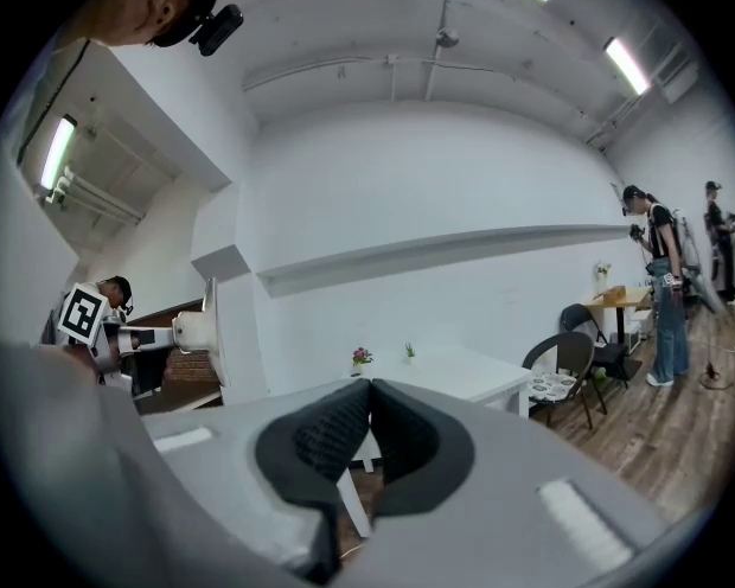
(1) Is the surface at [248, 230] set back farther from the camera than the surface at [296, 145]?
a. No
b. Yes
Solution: a. No
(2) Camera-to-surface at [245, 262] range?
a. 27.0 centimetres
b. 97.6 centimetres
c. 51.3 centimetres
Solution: b. 97.6 centimetres
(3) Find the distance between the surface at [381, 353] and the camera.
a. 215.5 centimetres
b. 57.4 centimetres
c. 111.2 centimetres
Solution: c. 111.2 centimetres
